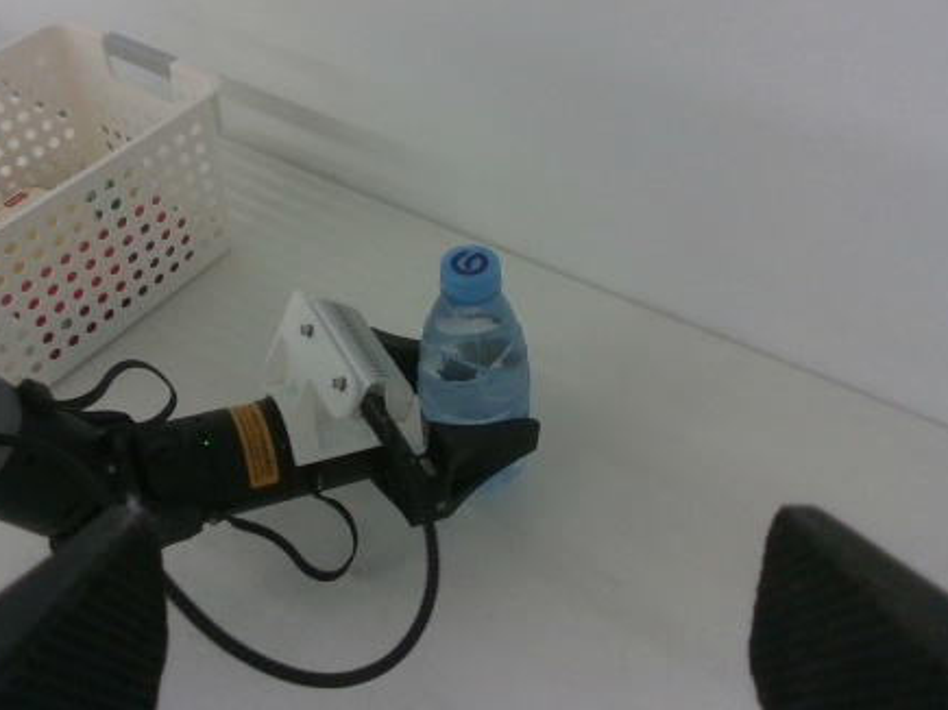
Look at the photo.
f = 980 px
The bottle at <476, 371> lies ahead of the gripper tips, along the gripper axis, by 37.6 centimeters.
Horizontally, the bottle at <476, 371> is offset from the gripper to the right.
